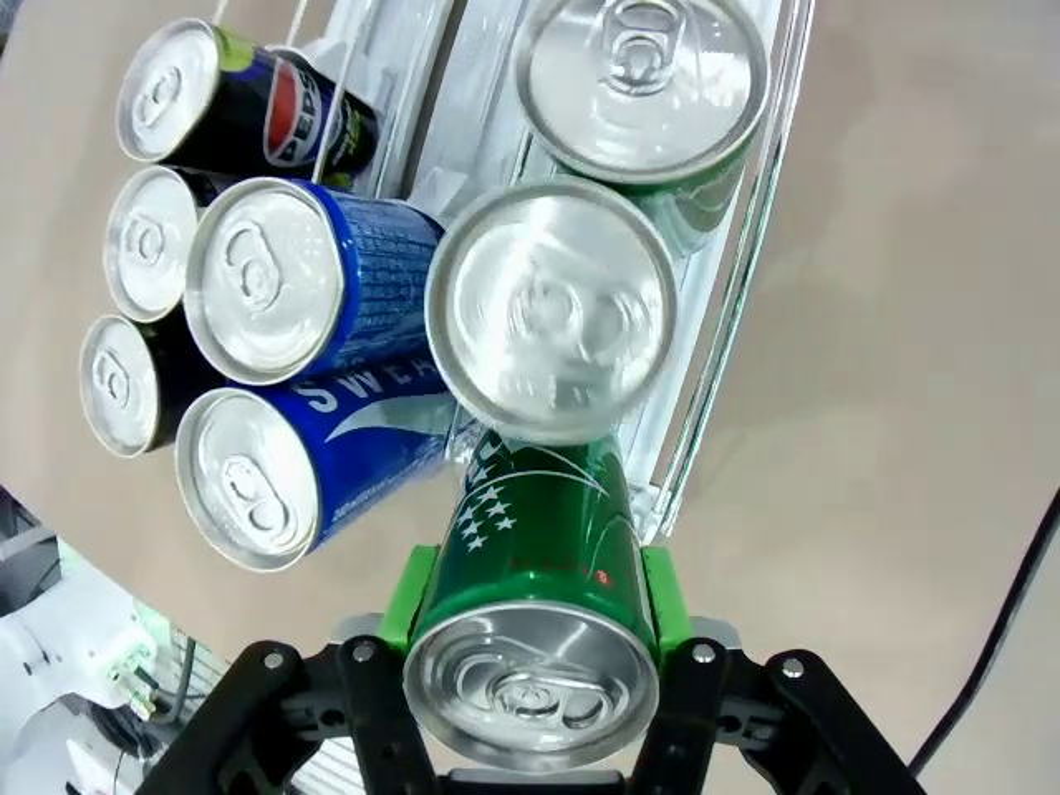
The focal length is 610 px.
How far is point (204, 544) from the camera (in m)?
0.352
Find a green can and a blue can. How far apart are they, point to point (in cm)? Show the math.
Green can: at (532, 674), depth ≈ 10.4 cm
Blue can: at (307, 274), depth ≈ 13.2 cm
Difference across the image ≈ 9.6 cm
Depth difference = 13.2 − 10.4 = 2.8 cm
Distance = √(difference across the image² + depth difference²) = √(9.6² + 2.8²) = 10.0 cm
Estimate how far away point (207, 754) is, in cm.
7.6
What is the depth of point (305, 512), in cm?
14.6
